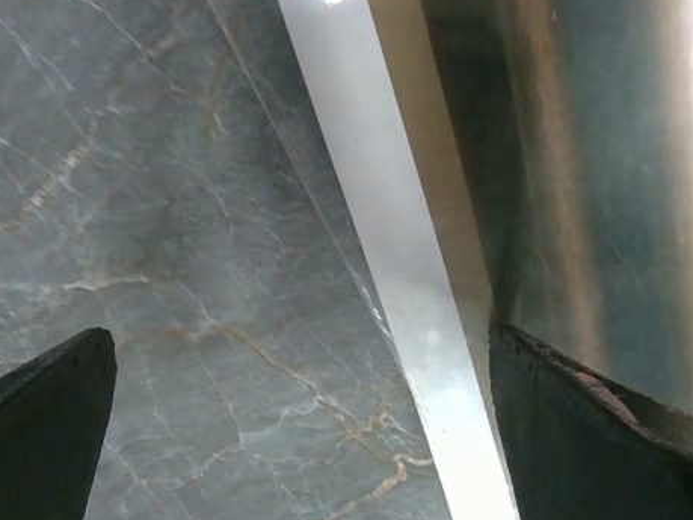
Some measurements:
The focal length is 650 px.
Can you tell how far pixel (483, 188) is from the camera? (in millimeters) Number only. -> 142
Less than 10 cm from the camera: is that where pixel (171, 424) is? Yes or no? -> No.
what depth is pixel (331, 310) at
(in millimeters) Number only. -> 163
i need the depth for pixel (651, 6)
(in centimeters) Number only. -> 12.2
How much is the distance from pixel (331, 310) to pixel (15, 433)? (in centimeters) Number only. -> 8.3
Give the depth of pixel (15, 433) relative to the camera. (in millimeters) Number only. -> 94
